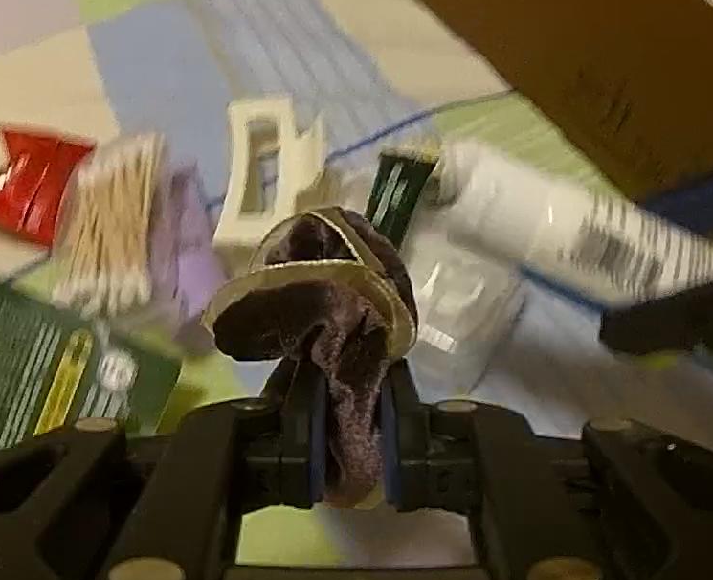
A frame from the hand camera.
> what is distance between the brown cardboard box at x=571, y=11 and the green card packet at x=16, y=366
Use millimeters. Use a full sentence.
The 3D distance between the brown cardboard box at x=571, y=11 and the green card packet at x=16, y=366 comes to 280mm.
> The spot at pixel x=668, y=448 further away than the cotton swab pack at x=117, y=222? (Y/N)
N
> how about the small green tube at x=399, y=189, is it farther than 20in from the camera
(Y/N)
N
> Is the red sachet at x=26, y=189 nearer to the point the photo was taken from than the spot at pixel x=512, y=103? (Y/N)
Y
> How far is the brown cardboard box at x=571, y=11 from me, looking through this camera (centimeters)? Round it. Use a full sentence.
The distance from the camera to the brown cardboard box at x=571, y=11 is 30cm.
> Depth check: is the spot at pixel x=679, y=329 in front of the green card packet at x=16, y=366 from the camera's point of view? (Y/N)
Y
